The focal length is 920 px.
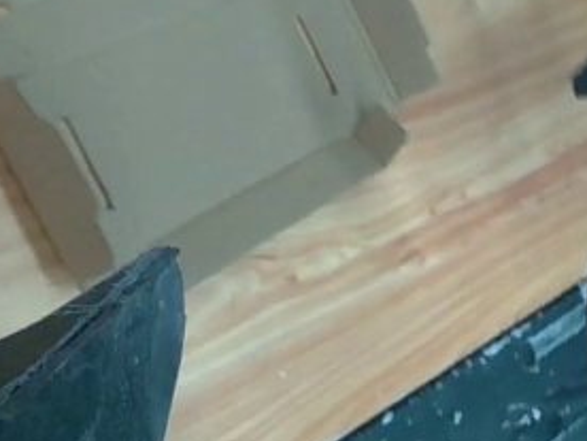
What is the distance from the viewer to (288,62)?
0.42 m

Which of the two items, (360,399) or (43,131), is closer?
(43,131)

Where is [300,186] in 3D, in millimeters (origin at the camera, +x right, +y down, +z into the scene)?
(4, -16, 419)

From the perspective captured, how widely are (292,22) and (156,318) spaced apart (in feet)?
1.03

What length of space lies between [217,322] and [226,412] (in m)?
0.04

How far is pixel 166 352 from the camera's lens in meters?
0.14

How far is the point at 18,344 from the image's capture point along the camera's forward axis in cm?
10.4

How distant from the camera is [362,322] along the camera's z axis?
432 mm

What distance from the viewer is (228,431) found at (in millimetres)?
387

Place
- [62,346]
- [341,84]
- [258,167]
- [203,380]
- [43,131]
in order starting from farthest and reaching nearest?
[341,84], [258,167], [203,380], [43,131], [62,346]

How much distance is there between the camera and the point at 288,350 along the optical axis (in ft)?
1.34

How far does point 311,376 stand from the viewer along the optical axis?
0.41 metres

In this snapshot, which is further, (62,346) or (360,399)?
(360,399)

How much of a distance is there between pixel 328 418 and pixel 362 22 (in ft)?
0.62

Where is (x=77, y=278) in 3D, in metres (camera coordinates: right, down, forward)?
(-0.080, 0.021, 0.359)

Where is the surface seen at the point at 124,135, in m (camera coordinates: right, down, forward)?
(-0.067, -0.035, 0.376)

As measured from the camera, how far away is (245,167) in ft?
1.33

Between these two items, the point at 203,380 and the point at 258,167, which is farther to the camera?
the point at 258,167

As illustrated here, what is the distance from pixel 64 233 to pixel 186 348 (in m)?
0.07

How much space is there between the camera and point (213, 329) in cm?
38.9

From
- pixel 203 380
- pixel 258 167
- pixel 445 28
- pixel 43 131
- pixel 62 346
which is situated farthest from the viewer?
pixel 445 28

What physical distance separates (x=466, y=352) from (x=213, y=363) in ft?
0.47

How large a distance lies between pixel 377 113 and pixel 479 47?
9.1 centimetres
